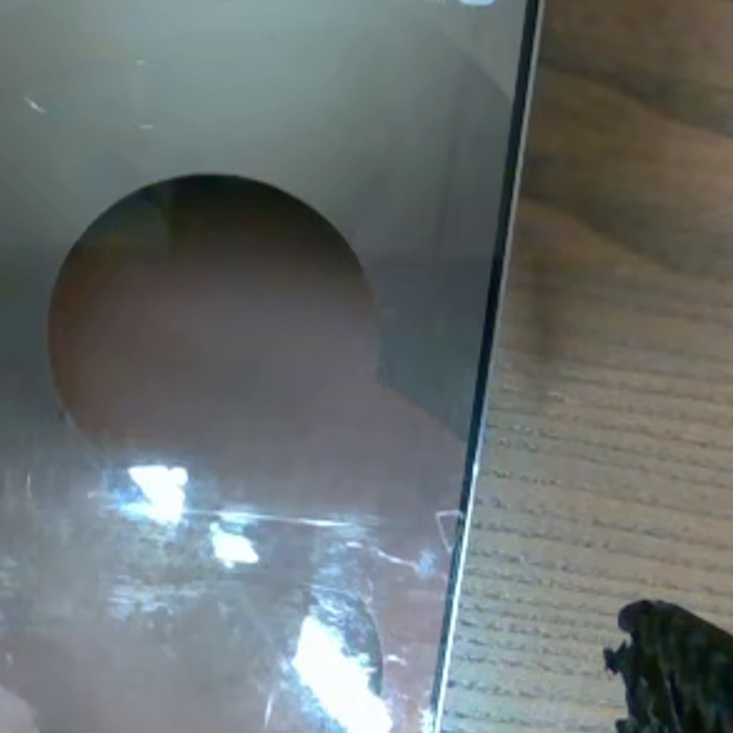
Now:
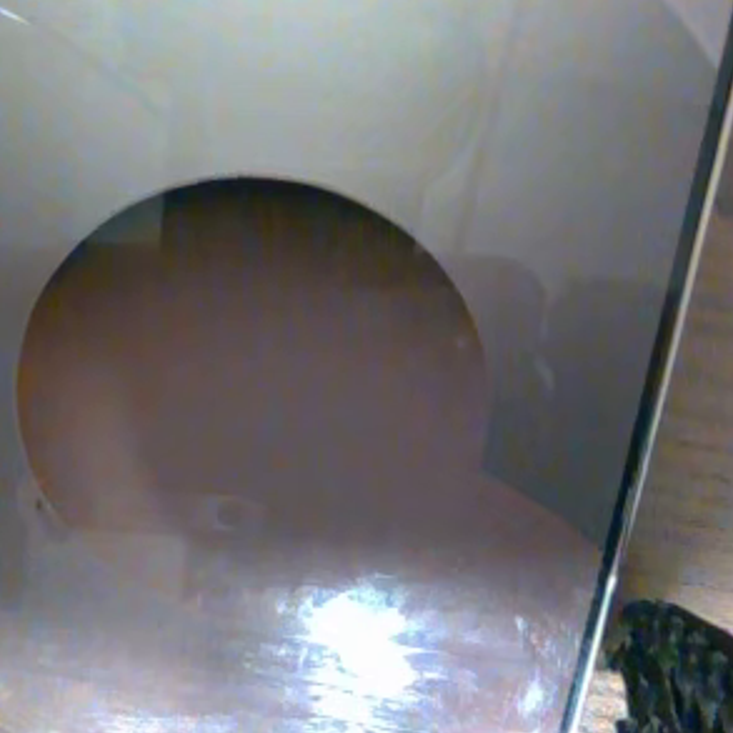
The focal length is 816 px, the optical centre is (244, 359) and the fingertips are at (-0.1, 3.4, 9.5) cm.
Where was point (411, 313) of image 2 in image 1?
[326, 275]
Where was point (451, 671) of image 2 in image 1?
[364, 540]
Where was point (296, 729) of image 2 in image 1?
[252, 592]
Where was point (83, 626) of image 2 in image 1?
[92, 519]
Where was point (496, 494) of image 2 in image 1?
[388, 399]
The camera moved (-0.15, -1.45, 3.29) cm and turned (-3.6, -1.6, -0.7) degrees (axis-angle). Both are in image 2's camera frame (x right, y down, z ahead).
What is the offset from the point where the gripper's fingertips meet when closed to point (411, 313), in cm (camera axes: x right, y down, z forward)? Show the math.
In image 1: (326, 275)
Lens distortion: small
Corrected for the turn = (326, 275) rotated by (3.6, 1.6, 0.7) degrees = (351, 224)
Shift in y = 224 - 313 = -89 px
Pixels from centre = 224 - 359 = -135 px
Depth = (focal length * move down - pixels from centre * move ahead) / shift = (816 * (-1.45) - (-135) * 3.29) / (-89) = (-1183.2 - (-444.15)) / (-89) = -739.05 / (-89) = 8.3 cm
Right of the camera = (x - centre x) * depth / focal length = (411 - 244) * 8.3 / 816 = 1.7 cm
Down from the camera = (y - centre y) * depth / focal length = (313 - 359) * 8.3 / 816 = -0.5 cm
From the fingertips = (right, down, depth) - fingertips = (1.7, -0.5, 8.3) - (-0.1, 3.4, 9.5) = (1.8, -3.9, -1.2) cm
If I closed now, would that point be between the fingertips? no
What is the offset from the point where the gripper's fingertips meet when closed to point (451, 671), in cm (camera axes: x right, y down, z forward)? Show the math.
In image 1: (364, 540)
Lens distortion: small
Corrected for the turn = (364, 540) rotated by (3.6, 1.6, 0.7) degrees = (384, 489)
Shift in y = 489 - 671 = -182 px
Pixels from centre = 489 - 359 = 130 px
Depth = (focal length * move down - pixels from centre * move ahead) / shift = (816 * (-1.45) - 130 * 3.29) / (-182) = (-1183.2 - 427.7) / (-182) = -1610.9 / (-182) = 8.9 cm
Right of the camera = (x - centre x) * depth / focal length = (451 - 244) * 8.9 / 816 = 2.3 cm
Down from the camera = (y - centre y) * depth / focal length = (671 - 359) * 8.9 / 816 = 3.4 cm
From the fingertips = (right, down, depth) - fingertips = (2.3, 3.4, 8.9) - (-0.1, 3.4, 9.5) = (2.4, 0.0, -0.6) cm
If I closed now, would that point be between the fingertips? maybe
